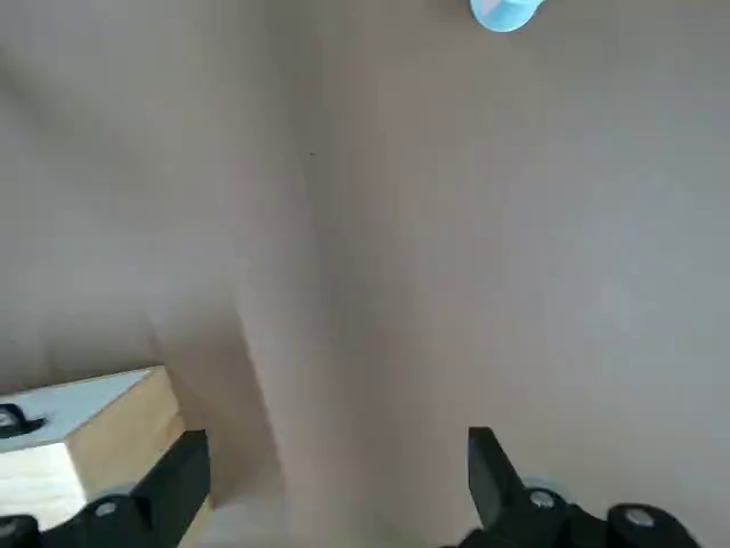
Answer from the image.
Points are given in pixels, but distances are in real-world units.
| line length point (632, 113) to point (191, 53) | 573mm |
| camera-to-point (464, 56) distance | 553mm |
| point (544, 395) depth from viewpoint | 635mm |
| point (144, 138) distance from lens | 601mm |
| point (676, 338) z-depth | 605mm |
